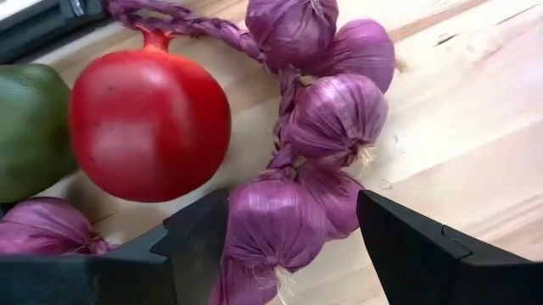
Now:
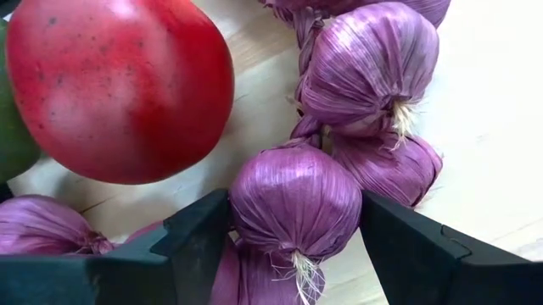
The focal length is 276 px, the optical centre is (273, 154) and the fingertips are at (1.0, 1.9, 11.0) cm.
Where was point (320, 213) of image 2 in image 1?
[299, 234]
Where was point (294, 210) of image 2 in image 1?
[280, 232]
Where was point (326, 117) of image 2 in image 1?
[308, 149]
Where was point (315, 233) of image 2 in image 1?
[294, 250]
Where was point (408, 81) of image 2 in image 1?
[369, 130]
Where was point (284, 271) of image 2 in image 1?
[266, 281]
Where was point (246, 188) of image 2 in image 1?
[240, 213]
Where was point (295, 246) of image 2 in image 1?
[278, 260]
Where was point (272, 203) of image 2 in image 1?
[263, 227]
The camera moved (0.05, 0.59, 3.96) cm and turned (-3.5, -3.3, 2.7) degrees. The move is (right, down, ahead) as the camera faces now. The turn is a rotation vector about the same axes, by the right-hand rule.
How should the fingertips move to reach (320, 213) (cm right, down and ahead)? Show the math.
Match in image 1: (299, 234)
Lens distortion: small
Without the rotation = (299, 234) rotated by (3.5, 3.3, -2.7) degrees = (318, 215)
Disparity in x = 318 - 320 = -2 px, too small to triangulate
Depth by eye ~ 9.2 cm
Right of the camera = (x - centre x) * depth / focal length = (320 - 273) * 9.2 / 276 = 1.6 cm
Down from the camera = (y - centre y) * depth / focal length = (213 - 154) * 9.2 / 276 = 2.0 cm
From the fingertips = (right, down, depth) - fingertips = (1.6, 2.0, 9.2) - (1.0, 1.9, 11.0) = (0.6, 0.1, -1.8) cm
If I closed now, would that point be between the fingertips? yes
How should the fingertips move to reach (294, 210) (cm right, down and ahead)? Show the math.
Match in image 1: (280, 232)
Lens distortion: small
Without the rotation = (280, 232) rotated by (3.5, 3.3, -2.7) degrees = (299, 214)
Disparity in x = 299 - 294 = 5 px, too small to triangulate
Depth by eye ~ 9.2 cm
Right of the camera = (x - centre x) * depth / focal length = (294 - 273) * 9.2 / 276 = 0.7 cm
Down from the camera = (y - centre y) * depth / focal length = (210 - 154) * 9.2 / 276 = 1.9 cm
From the fingertips = (right, down, depth) - fingertips = (0.7, 1.9, 9.2) - (1.0, 1.9, 11.0) = (-0.3, 0.0, -1.8) cm
If I closed now, would that point be between the fingertips? yes
